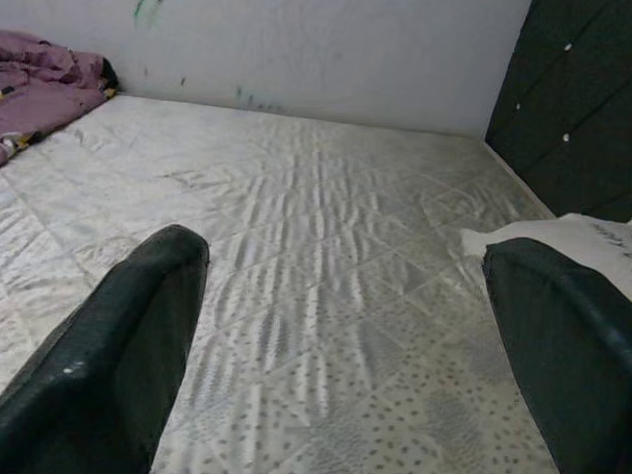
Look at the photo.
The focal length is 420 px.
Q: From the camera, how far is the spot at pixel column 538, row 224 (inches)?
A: 29.0
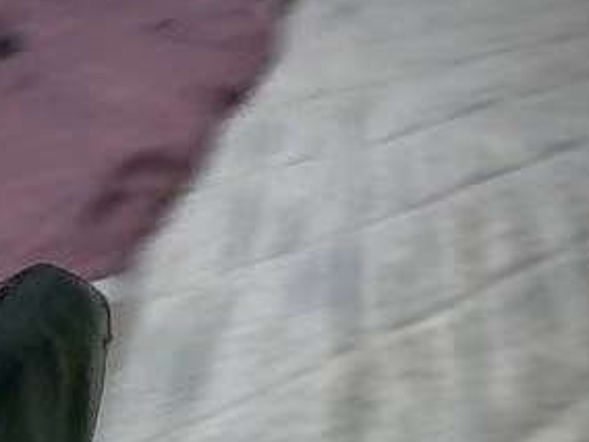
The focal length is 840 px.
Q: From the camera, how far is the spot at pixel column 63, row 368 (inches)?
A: 3.4
